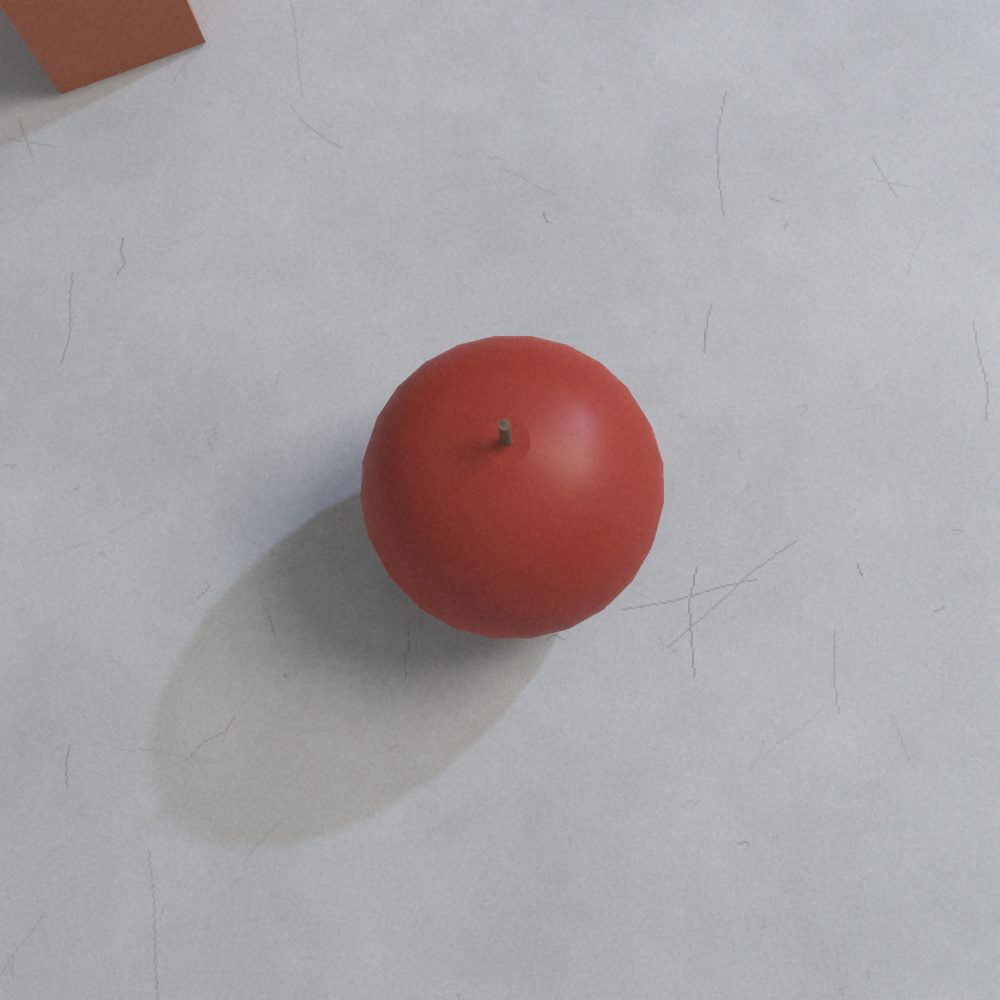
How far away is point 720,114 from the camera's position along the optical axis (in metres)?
0.323

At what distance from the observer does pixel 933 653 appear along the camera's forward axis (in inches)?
10.89

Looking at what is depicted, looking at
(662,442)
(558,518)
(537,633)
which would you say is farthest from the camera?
(662,442)

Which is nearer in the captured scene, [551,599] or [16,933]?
[551,599]

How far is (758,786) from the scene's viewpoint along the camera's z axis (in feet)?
0.885

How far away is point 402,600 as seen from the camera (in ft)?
0.941

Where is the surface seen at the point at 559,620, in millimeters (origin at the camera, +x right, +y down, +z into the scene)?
(13, 26, 244)

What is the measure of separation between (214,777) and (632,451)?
0.133 m

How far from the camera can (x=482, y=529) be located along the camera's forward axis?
22.8 cm

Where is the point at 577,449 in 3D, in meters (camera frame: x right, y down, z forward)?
(0.016, -0.010, 0.230)

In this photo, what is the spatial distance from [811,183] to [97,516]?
0.716 ft

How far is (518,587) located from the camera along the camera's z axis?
0.232 m

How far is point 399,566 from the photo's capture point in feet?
0.796

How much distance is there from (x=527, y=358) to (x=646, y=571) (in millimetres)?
74

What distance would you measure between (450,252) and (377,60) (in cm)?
6.9

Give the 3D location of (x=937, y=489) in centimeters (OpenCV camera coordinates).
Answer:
(11.4, -0.3, 28.8)

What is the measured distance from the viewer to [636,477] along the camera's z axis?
237 mm

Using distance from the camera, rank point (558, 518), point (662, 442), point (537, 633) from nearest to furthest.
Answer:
point (558, 518)
point (537, 633)
point (662, 442)

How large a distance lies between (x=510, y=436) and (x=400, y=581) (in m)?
0.046

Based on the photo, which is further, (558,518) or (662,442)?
(662,442)

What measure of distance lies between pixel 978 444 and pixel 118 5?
26.5 centimetres

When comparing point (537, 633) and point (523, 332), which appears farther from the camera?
point (523, 332)

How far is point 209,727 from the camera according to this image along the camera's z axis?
28.0 centimetres
